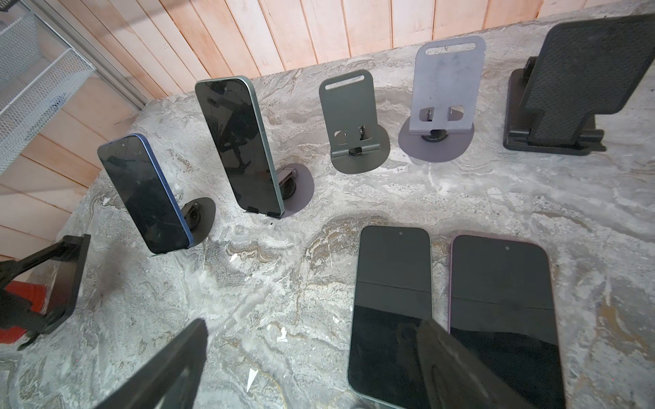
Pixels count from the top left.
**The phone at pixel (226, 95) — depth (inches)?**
8.6 inches

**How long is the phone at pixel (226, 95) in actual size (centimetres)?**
14.4 centimetres

